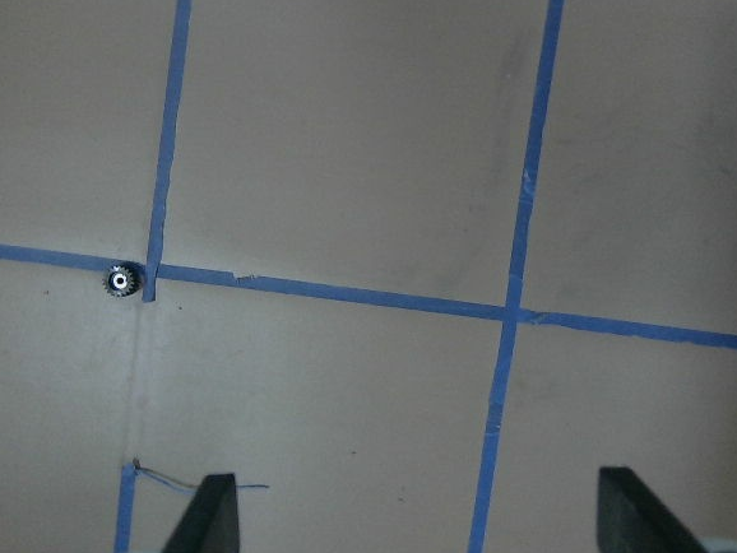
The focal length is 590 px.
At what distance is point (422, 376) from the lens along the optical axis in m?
0.41

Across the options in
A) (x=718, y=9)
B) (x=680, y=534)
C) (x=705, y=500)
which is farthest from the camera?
(x=705, y=500)

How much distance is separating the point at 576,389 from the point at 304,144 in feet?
0.83

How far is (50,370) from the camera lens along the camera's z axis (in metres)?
0.41

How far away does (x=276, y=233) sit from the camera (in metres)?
0.41

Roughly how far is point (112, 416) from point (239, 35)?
276mm

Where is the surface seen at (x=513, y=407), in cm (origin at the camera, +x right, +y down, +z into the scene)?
(10.1, 9.1, 41.4)

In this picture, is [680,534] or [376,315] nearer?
[680,534]

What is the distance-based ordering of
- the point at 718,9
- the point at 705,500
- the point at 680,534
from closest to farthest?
1. the point at 680,534
2. the point at 718,9
3. the point at 705,500

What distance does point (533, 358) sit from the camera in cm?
41.2

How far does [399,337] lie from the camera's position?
0.41 m

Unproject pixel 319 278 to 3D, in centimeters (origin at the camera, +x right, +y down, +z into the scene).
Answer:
(-3.4, 0.1, 40.8)

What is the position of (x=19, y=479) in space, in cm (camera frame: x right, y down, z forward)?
(-24.7, 14.4, 42.0)

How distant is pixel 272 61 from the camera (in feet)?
1.30

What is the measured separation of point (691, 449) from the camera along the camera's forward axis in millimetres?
416

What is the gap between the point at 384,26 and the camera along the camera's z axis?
394 millimetres

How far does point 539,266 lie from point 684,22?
0.19m

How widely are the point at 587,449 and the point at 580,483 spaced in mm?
25

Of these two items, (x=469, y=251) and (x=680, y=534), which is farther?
(x=469, y=251)

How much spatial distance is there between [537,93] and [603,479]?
1.025ft

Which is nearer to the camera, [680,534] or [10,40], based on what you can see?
[680,534]

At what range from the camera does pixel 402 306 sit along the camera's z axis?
1.343 feet

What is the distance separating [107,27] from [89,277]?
169mm
